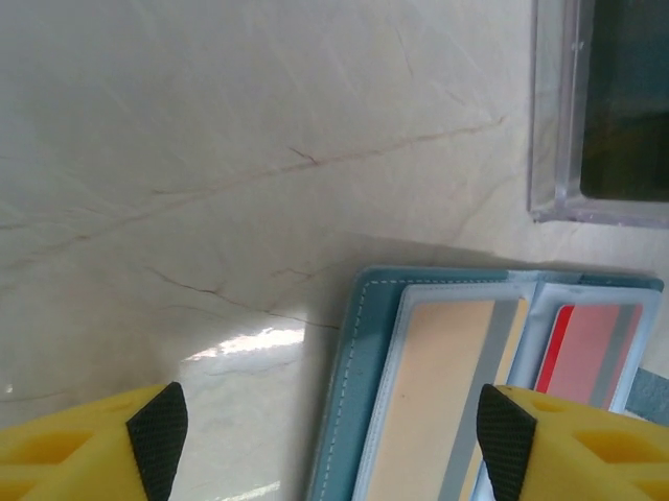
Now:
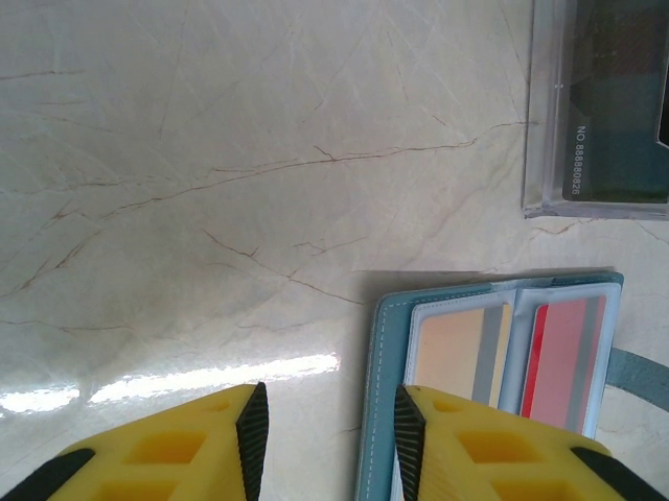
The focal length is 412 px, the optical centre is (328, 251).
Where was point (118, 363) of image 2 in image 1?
hidden
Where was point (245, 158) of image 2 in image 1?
[195, 172]
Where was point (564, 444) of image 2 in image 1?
on the gripper
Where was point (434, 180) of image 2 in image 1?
[450, 174]
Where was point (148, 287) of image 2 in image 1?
[88, 344]
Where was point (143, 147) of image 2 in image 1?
[54, 174]
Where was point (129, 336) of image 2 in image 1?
[71, 402]
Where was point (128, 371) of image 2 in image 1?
hidden
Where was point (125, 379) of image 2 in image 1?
hidden
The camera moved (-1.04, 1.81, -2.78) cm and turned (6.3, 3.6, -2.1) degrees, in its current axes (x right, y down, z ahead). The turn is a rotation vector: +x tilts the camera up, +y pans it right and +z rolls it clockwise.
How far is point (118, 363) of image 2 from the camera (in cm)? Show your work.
In image 1: hidden, so can't triangulate
Estimated depth ≈ 11.1 cm
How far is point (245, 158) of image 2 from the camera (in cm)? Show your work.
In image 1: (195, 172)
Lens distortion: small
Without the rotation = (195, 172) rotated by (-6.3, -3.6, 2.1) degrees = (170, 212)
Shift in x = 170 - 245 = -75 px
Pixels from centre = 170 - 328 = -158 px
Depth = (focal length * move right - pixels from centre * move ahead) / shift = (412 * (-1.04) - (-158) * (-2.78)) / (-75) = (-428.48 - 439.24) / (-75) = -867.72 / (-75) = 11.6 cm
